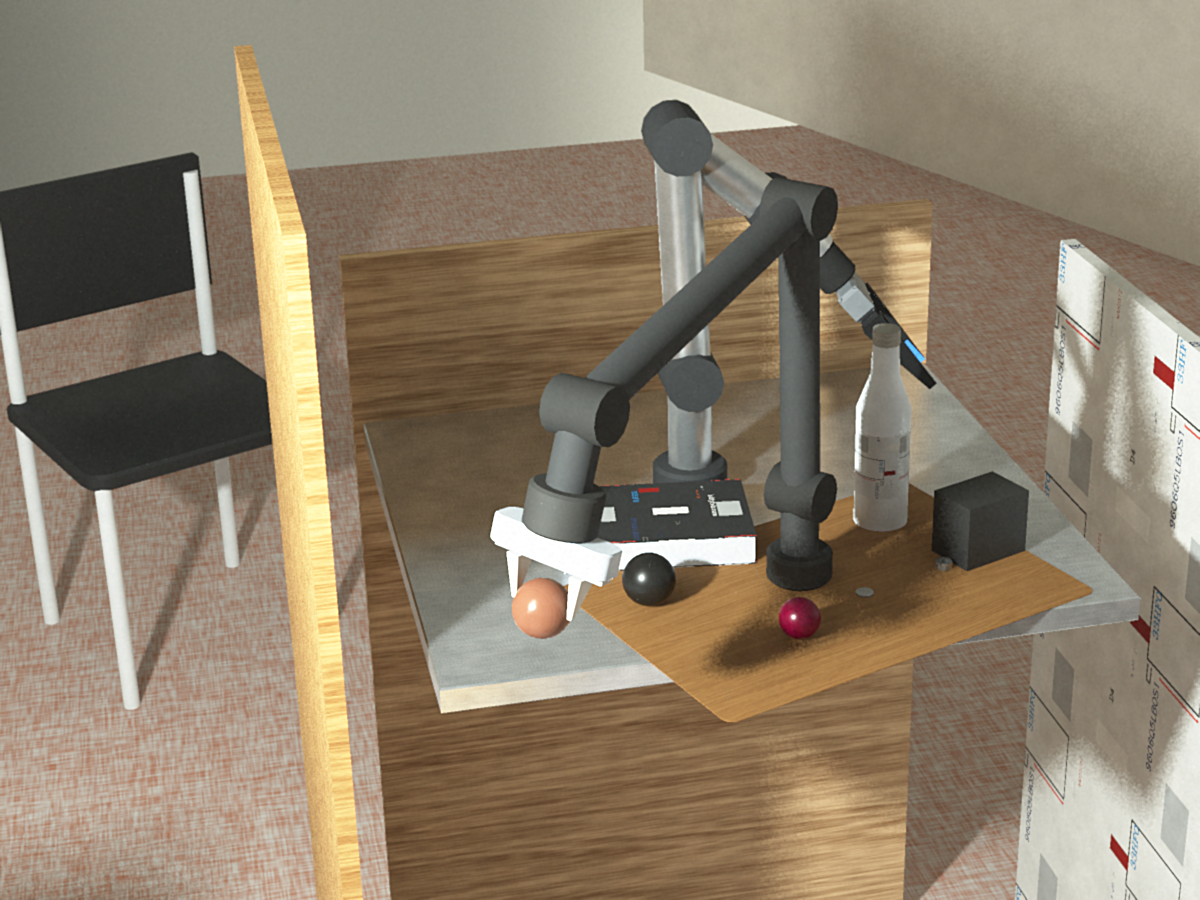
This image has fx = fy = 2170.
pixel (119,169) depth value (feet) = 12.9
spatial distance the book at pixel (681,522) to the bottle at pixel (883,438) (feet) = 0.8
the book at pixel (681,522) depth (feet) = 7.8
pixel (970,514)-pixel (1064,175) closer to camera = pixel (970,514)
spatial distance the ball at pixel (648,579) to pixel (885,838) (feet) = 3.6
